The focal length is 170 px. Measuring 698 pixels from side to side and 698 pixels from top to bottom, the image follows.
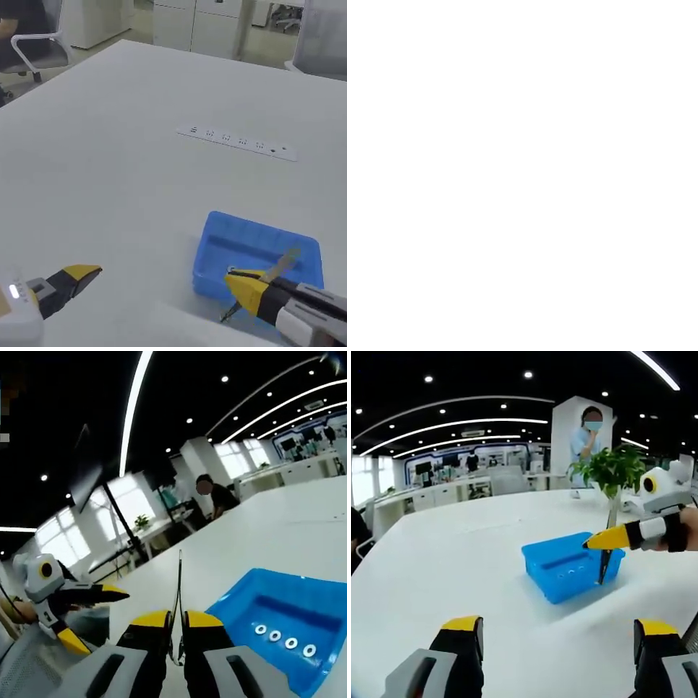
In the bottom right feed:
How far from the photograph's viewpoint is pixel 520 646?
17.3 centimetres

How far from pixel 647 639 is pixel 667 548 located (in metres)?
0.20

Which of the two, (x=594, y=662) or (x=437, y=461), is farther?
(x=437, y=461)

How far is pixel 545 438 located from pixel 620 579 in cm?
521.4

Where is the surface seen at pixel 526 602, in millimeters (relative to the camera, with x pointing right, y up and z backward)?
(0, -125, -248)

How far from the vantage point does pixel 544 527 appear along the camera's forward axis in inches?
21.69

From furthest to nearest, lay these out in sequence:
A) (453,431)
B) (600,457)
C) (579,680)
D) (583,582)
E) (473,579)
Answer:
(453,431), (600,457), (473,579), (583,582), (579,680)

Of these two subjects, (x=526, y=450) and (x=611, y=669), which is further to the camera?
(x=526, y=450)

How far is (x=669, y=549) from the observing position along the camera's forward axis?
0.18m

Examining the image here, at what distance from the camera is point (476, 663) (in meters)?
0.06

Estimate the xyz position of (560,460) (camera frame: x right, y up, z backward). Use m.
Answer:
(0.691, 1.351, -3.256)

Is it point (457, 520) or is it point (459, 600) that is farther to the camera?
point (457, 520)

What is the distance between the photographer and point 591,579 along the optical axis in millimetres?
251

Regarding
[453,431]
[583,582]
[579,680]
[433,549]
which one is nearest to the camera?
[579,680]

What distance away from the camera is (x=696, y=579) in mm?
209

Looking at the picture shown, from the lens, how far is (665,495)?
16.2 cm

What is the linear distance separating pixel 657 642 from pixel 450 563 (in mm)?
413

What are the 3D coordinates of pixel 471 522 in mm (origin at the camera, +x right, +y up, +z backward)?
(-213, 9, -646)

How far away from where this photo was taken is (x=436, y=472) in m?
4.73

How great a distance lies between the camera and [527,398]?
3.05 meters

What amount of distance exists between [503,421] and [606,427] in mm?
3072

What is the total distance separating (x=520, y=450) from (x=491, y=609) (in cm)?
524.3

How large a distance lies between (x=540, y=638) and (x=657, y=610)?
0.19 m
